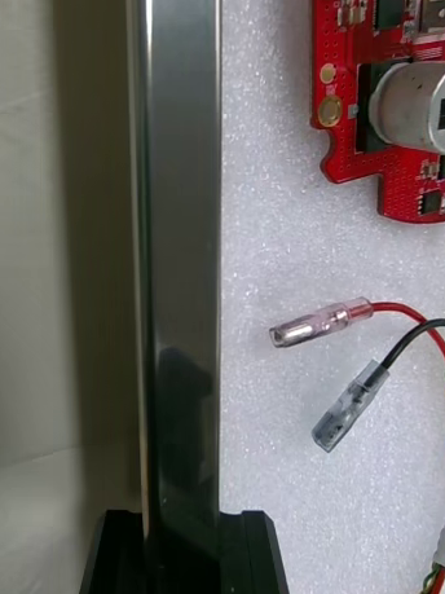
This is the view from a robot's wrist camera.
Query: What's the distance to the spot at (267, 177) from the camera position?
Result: 0.119 m
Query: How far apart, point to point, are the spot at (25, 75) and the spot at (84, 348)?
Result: 0.052 m
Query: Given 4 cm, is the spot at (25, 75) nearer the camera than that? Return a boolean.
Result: false
